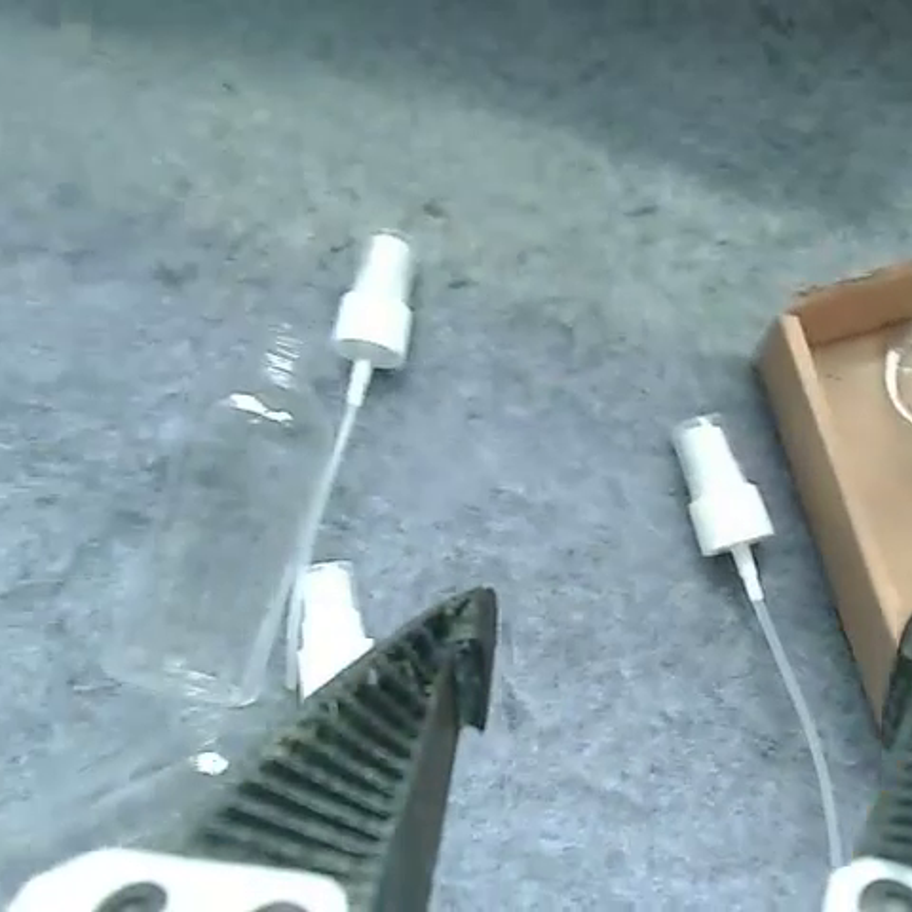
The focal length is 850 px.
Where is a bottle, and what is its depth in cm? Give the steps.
Location: (194, 635)
Opposite edges: (176, 692), (289, 329)
Apparent size = √((289 - 176)² + (692 - 329)²) = 380 px
Physical size ≈ 11.9 cm
Distance = focal length × physical size / apparent size = 850 × 11.9 / 380 = 26.6 cm
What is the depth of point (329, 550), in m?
0.271
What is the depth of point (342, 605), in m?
0.258
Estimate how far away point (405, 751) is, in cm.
9.7
